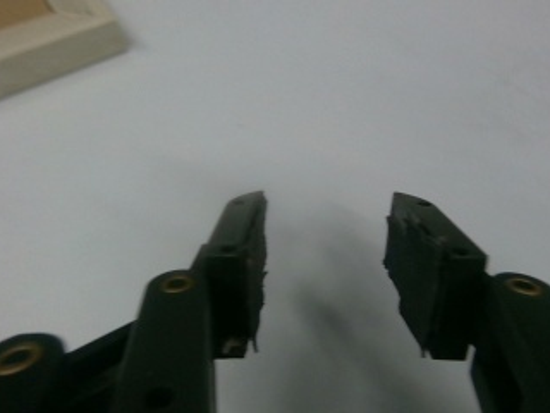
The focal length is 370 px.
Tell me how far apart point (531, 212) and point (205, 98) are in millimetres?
156

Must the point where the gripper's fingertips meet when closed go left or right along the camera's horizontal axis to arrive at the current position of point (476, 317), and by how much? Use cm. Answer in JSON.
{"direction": "right", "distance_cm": 2.7}

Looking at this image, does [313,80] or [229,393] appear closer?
[229,393]

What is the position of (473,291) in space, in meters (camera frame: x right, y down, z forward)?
(0.039, 0.017, 0.071)

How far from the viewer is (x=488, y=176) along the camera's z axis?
0.159 m

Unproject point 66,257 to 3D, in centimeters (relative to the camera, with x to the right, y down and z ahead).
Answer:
(-7.9, 1.9, 14.4)

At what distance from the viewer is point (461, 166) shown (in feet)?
0.533

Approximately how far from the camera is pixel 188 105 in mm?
185

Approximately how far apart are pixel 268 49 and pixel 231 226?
0.503 feet

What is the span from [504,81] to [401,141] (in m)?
0.076

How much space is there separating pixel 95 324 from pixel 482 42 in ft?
0.789

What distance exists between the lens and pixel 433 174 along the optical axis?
0.526ft

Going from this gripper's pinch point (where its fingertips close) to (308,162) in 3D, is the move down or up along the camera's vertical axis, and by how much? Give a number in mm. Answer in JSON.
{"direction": "up", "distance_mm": 28}

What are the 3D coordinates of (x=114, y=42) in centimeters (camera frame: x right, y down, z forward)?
(-8.4, -8.7, 19.9)

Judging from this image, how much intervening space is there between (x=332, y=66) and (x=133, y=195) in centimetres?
12.2

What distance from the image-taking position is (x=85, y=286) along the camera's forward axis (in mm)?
138

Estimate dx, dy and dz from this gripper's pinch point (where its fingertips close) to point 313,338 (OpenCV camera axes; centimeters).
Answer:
(0.0, 3.6, 1.4)

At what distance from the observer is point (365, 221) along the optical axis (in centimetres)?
14.9

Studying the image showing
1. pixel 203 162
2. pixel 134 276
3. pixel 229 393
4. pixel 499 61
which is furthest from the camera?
pixel 499 61

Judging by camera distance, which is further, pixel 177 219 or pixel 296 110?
pixel 296 110

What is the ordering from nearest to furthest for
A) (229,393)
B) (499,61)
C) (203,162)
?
(229,393) < (203,162) < (499,61)

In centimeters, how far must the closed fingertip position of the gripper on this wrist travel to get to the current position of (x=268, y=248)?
3.6

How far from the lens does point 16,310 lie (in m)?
0.134

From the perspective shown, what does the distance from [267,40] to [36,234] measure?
152mm

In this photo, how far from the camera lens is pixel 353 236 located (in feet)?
0.477

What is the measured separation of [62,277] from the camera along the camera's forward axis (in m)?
0.140

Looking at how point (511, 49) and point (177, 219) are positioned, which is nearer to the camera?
point (177, 219)
